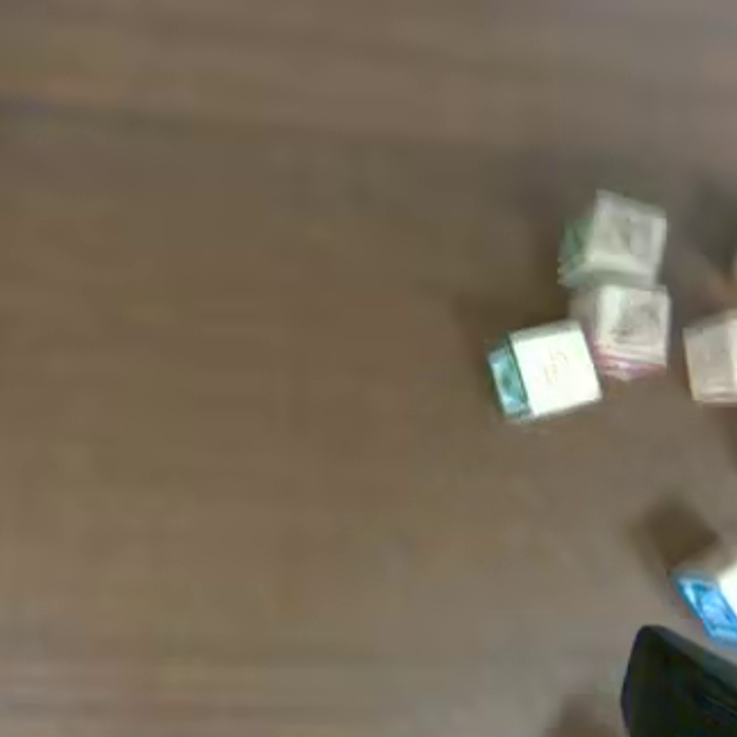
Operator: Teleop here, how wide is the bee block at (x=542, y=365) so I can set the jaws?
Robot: 3.9 cm
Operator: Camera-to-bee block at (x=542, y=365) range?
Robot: 29.7 cm
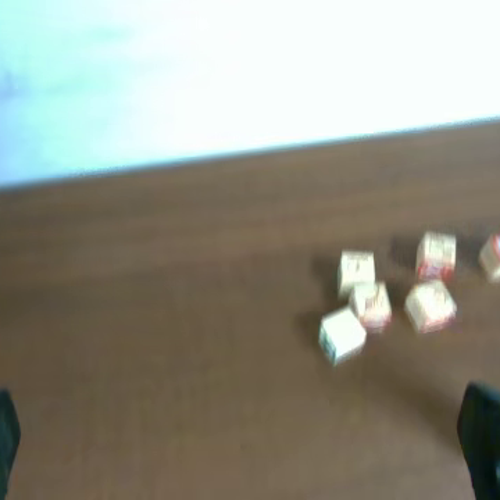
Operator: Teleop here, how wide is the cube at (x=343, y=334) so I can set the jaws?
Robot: 3.8 cm
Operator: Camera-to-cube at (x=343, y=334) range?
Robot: 38.8 cm
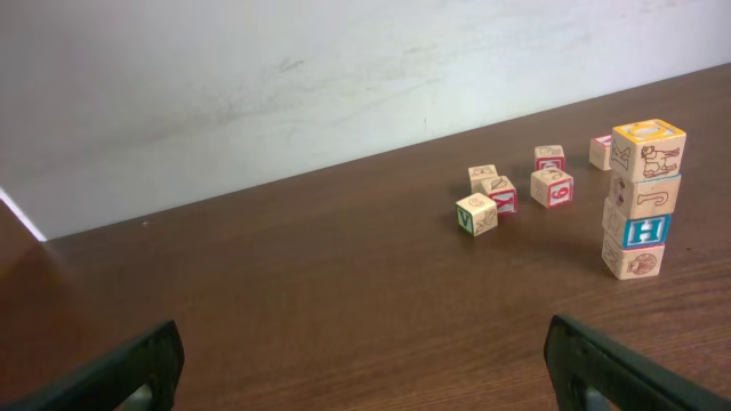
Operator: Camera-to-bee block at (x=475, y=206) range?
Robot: 38.0 cm
